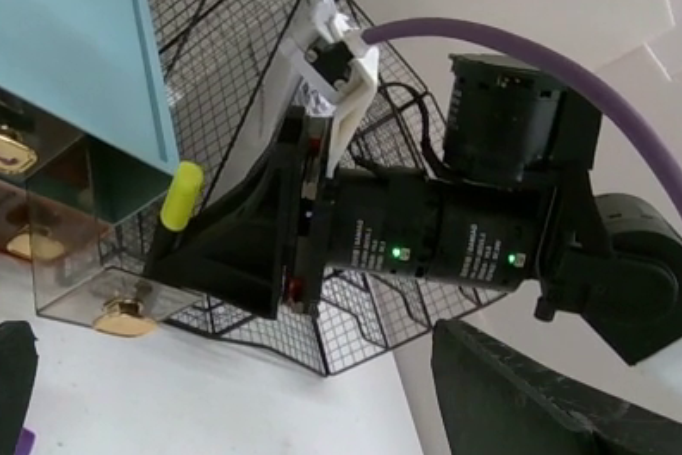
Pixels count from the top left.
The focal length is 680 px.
Along the approach direction, how far is the highlighter at (179,197) past the fingertips?
Approximately 7.0 in.

Along the approach direction, how far is the drawer at (105,295) past the fingertips?
Approximately 6.0 in.

In which lateral direction, left or right, does the highlighter at (179,197) sit relative to the gripper?
Left.

how far left-right is the drawer at (105,295) relative to the hand
3.2 in to the left.

